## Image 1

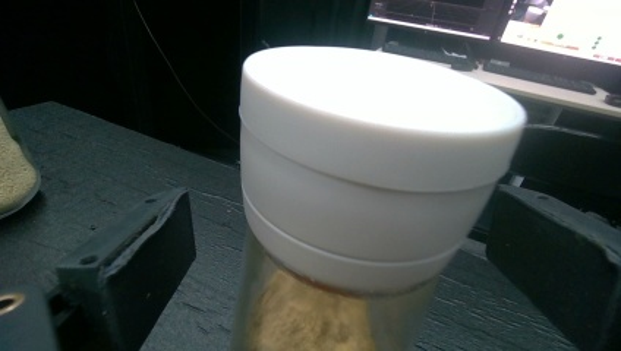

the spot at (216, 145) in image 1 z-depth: 1837 millimeters.
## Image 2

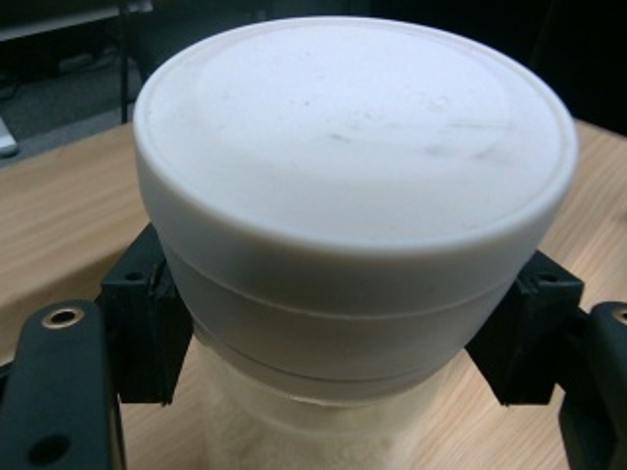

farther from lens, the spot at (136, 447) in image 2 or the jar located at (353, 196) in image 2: The spot at (136, 447) in image 2.
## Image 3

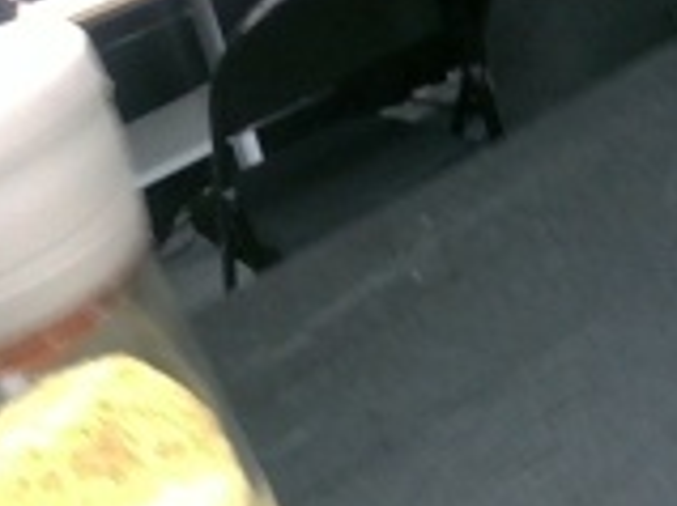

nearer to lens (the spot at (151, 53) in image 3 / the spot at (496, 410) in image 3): The spot at (496, 410) in image 3.
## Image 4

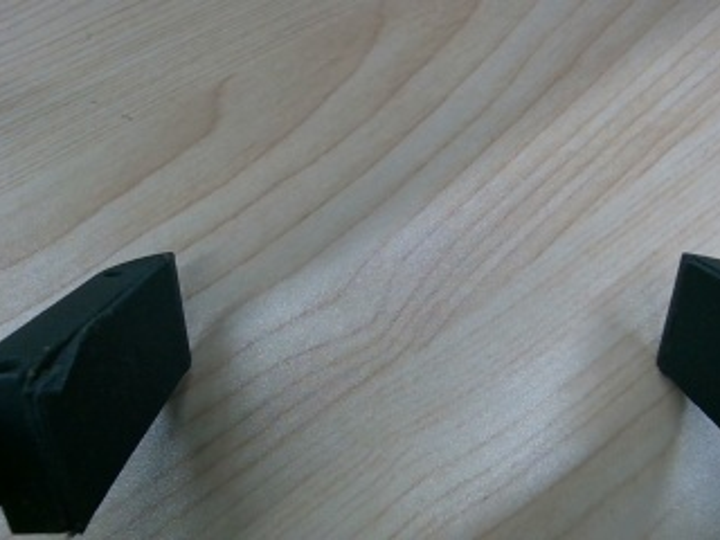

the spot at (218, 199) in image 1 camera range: 450 millimeters.
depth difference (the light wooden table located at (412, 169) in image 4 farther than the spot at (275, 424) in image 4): 31 millimeters.
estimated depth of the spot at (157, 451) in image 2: 218 millimeters.
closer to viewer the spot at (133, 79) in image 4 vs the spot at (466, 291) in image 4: The spot at (466, 291) in image 4.
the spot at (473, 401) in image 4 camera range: 129 millimeters.
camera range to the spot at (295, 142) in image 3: 1826 millimeters.
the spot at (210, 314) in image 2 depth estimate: 67 millimeters.
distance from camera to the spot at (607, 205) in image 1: 1089 millimeters.
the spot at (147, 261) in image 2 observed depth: 82 millimeters.
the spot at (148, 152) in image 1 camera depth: 519 millimeters.
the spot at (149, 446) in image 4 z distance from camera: 127 millimeters.
